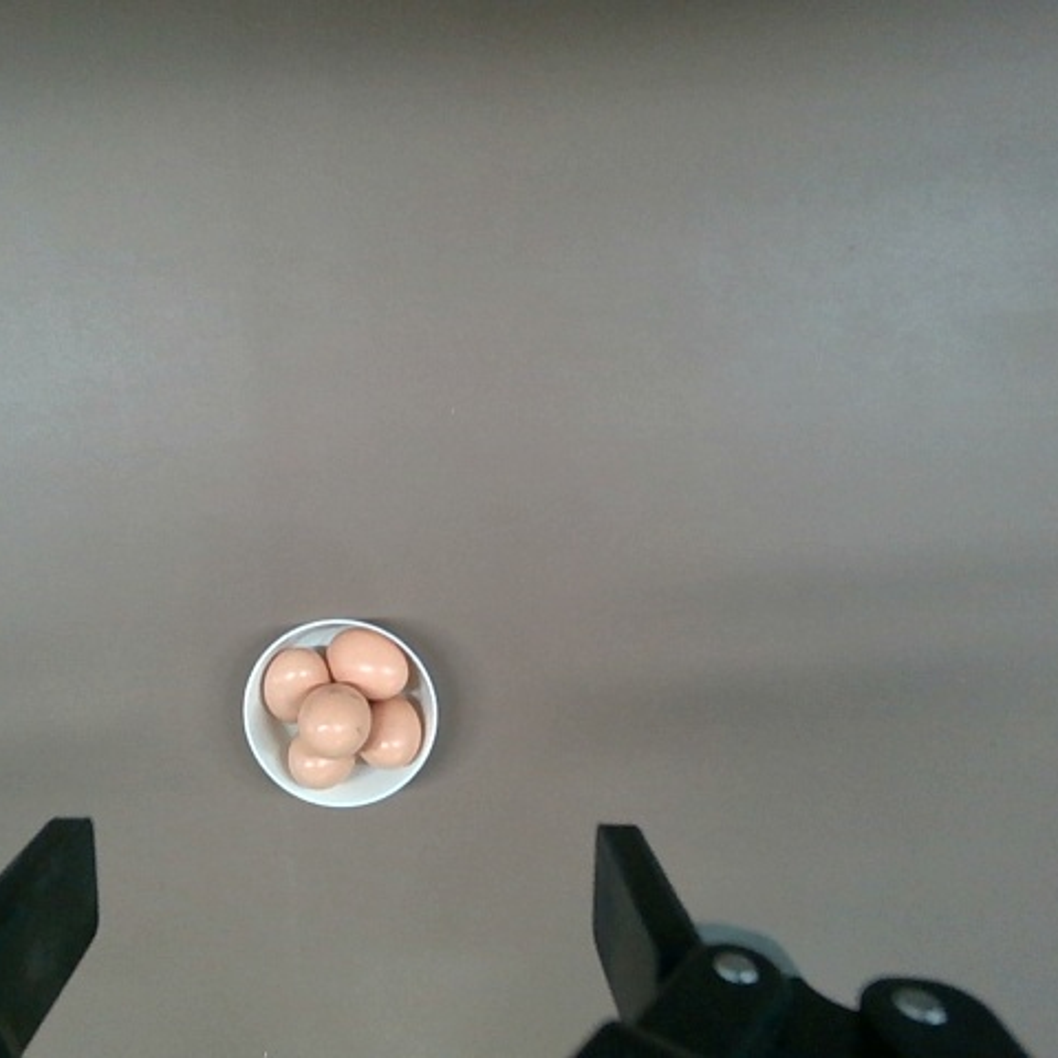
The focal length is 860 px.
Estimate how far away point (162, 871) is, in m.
0.585
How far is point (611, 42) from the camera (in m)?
0.510
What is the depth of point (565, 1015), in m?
0.588
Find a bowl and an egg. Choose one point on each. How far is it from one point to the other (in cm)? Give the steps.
Bowl: pixel (371, 783), depth: about 53.0 cm
Egg: pixel (366, 660), depth: about 50.9 cm
Gap across the image: about 8.0 cm
Depth gap = 53.0 - 50.9 = 2.1 cm
Total distance = sqrt(gap across the image^2 + depth gap^2) = sqrt(8.0^2 + 2.1^2) = 8.3 cm
